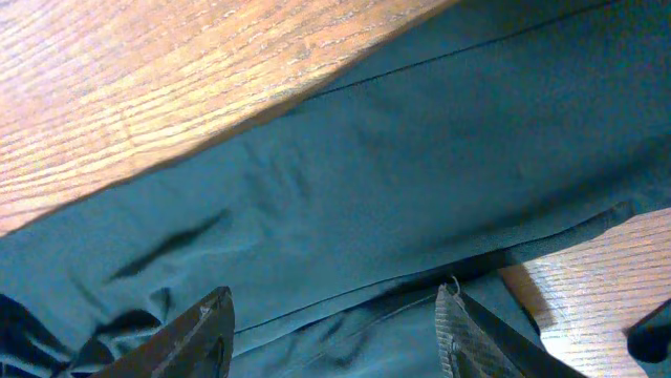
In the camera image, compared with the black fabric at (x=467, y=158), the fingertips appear lower.
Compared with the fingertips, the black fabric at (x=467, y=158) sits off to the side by 71 mm to the right.
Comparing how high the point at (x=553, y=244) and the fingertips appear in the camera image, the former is higher.
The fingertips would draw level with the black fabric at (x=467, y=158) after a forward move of 101 mm.
